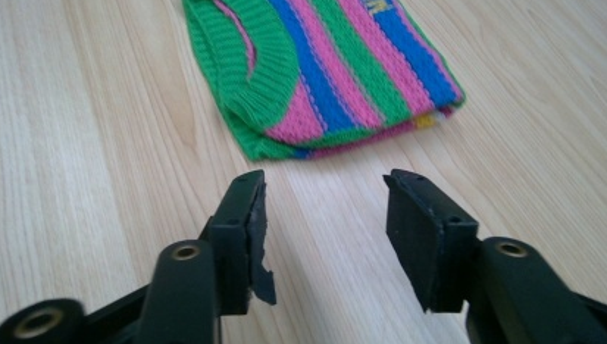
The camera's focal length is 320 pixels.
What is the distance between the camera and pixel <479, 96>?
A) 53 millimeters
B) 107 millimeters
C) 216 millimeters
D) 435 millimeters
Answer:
C
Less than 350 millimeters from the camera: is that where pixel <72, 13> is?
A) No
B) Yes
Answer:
B
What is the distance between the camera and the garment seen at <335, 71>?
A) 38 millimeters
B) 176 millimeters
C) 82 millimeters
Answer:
B
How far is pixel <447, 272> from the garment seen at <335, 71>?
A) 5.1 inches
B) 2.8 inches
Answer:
A
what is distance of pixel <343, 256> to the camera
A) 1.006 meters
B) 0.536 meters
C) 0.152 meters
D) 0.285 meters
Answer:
C
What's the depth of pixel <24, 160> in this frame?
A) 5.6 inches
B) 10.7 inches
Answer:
A
